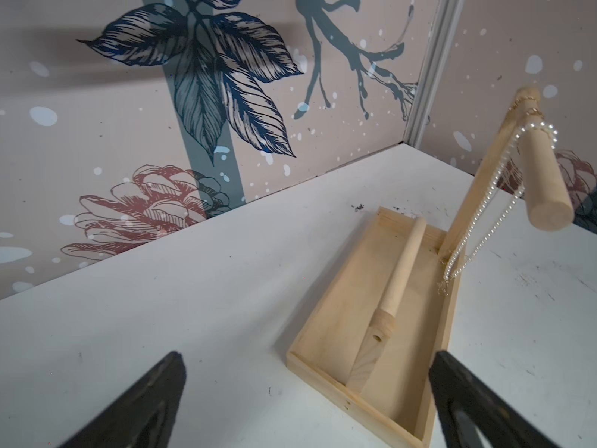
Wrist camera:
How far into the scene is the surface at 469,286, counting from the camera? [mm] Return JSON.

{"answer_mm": 386}

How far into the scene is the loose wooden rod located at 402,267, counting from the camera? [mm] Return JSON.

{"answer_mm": 219}

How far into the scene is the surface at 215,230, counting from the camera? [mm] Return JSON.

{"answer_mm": 469}

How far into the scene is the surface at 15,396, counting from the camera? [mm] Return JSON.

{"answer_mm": 282}

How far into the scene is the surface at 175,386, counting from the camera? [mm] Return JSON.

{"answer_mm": 92}

